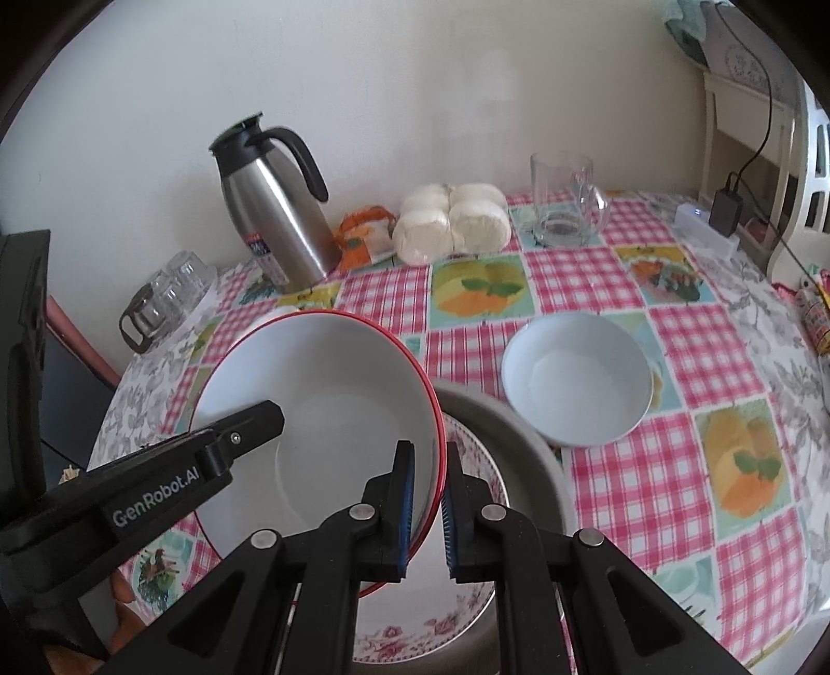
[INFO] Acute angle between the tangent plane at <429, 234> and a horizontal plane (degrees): 88
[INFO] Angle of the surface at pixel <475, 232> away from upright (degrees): 3
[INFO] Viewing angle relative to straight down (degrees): 44
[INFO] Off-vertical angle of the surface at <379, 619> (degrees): 75
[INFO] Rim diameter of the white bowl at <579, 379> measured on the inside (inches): 4
